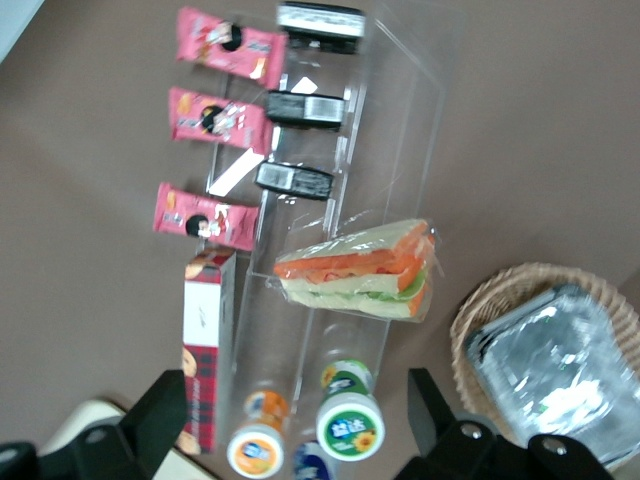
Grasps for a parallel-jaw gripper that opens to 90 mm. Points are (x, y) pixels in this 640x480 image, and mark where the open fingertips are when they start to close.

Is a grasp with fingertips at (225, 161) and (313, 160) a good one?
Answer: No

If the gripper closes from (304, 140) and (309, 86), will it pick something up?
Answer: Yes

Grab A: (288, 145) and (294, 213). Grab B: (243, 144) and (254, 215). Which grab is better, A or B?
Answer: A

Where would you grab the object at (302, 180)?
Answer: [[292, 204], [301, 154]]

